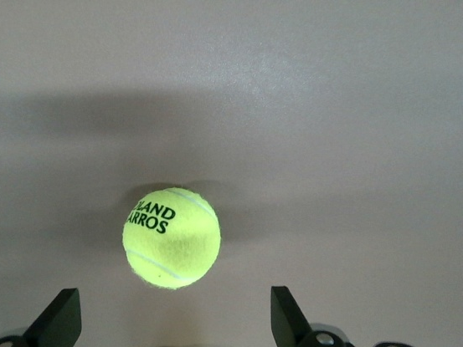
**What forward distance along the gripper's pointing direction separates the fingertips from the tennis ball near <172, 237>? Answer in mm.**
It's 40 millimeters.

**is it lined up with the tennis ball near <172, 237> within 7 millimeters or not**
No.

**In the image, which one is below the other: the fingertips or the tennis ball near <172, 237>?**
The fingertips appear below the tennis ball near <172, 237> in the image.

